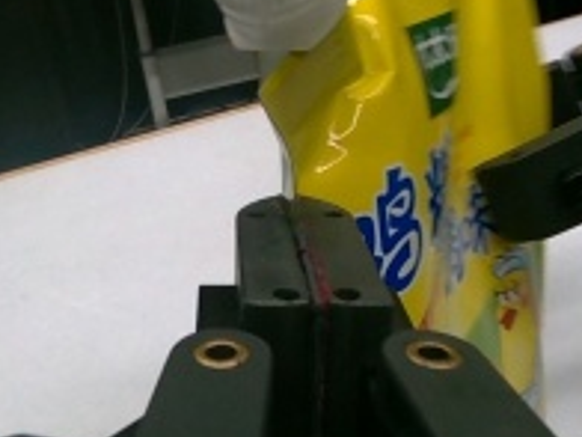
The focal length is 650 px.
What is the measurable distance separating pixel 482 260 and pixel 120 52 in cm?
165.7

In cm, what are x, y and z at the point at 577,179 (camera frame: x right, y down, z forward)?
(6.9, -0.9, 16.3)

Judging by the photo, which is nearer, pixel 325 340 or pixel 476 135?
pixel 325 340

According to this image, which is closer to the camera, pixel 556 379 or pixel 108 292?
pixel 556 379

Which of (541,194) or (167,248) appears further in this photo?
(167,248)

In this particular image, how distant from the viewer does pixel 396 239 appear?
4.69 inches

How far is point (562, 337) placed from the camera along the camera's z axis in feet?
0.994

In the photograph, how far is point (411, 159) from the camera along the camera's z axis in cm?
11.5

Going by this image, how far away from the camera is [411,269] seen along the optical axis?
123 millimetres

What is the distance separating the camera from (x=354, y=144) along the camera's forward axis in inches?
4.18

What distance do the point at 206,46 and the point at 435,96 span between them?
169.5 centimetres

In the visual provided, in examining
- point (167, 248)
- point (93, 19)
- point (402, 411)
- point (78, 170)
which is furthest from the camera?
point (93, 19)

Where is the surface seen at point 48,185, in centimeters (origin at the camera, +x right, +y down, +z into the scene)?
(-18.9, -2.5, 48.6)

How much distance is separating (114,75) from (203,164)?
135.6 centimetres

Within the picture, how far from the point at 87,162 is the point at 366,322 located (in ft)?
1.572

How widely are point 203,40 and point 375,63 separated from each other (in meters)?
1.720

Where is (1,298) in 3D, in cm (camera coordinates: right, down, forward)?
(-17.2, 4.8, 36.7)

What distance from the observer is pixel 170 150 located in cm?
51.7

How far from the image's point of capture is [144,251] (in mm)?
395

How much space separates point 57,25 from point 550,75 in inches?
61.47

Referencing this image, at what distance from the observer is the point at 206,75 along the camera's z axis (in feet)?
5.855

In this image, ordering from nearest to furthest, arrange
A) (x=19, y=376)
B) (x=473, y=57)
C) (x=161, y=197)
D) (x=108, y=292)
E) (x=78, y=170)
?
(x=473, y=57), (x=19, y=376), (x=108, y=292), (x=161, y=197), (x=78, y=170)

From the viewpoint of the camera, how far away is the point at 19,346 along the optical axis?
0.330 m
